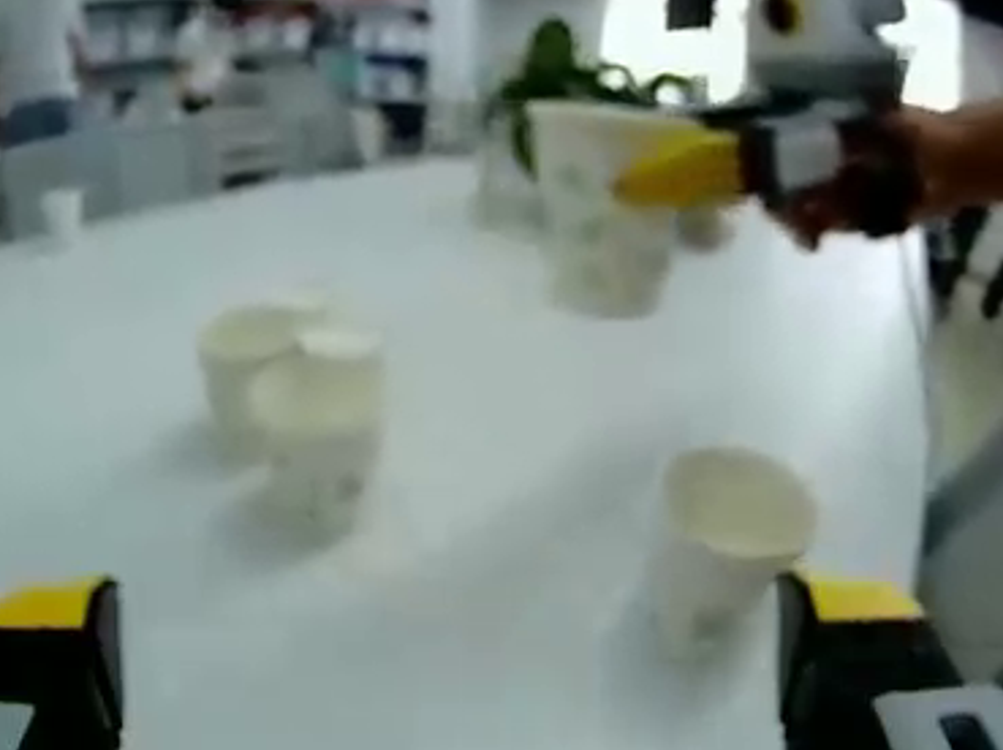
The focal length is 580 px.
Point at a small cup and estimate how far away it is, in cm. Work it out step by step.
Position in the image: (311, 400)
Edge pixels: (262, 433), (379, 433)
Size in pixels = 379 - 262 = 117 px
True size ~ 5.9 cm
Distance = focal length * true size / size in pixels = 580 * 5.9 / 117 = 29.2 cm
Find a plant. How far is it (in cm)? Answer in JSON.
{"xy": [553, 74], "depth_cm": 78.0}
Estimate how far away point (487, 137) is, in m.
0.940
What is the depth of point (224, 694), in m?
0.213
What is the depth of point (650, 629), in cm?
25.2
